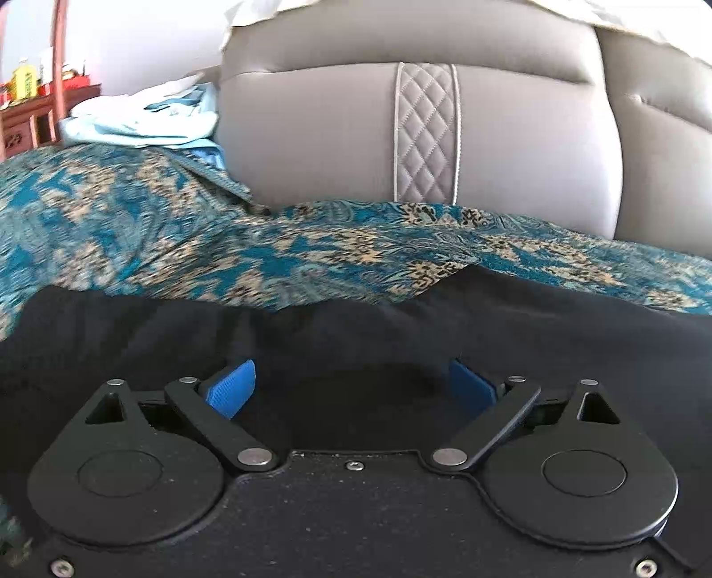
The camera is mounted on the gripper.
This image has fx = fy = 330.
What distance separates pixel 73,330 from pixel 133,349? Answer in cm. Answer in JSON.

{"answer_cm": 7.0}

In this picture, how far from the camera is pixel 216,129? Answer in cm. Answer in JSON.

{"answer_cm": 49.8}

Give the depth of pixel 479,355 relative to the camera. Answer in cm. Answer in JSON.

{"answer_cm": 15.7}

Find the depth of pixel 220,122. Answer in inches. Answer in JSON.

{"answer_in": 19.5}

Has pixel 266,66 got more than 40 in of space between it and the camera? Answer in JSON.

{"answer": false}

